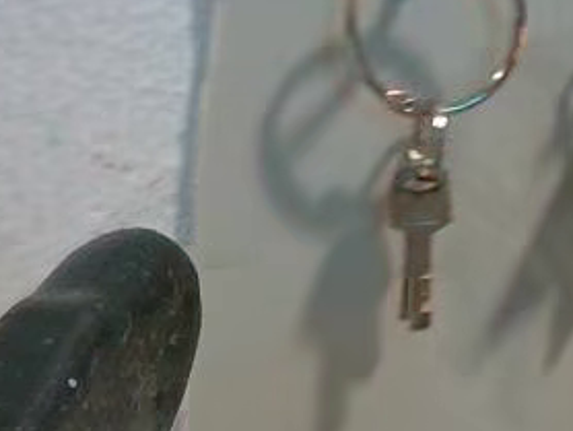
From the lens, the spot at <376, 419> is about 21.8 centimetres away.
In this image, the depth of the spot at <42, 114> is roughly 18.6 centimetres.
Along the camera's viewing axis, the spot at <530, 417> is 22.6 centimetres out.
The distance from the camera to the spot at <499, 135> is 20.1 centimetres.
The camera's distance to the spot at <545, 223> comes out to 21.0 centimetres.
